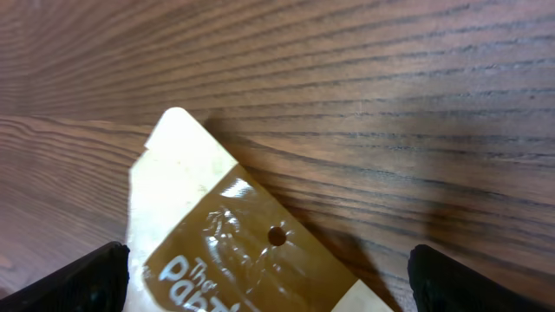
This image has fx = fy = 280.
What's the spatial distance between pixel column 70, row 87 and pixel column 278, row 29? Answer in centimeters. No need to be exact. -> 20 centimeters.
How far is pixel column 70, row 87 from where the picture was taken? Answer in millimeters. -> 234 millimeters.
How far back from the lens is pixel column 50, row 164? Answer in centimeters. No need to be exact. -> 26 centimeters.
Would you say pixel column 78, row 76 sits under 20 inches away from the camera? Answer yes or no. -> Yes.
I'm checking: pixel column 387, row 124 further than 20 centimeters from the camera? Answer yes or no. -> No.
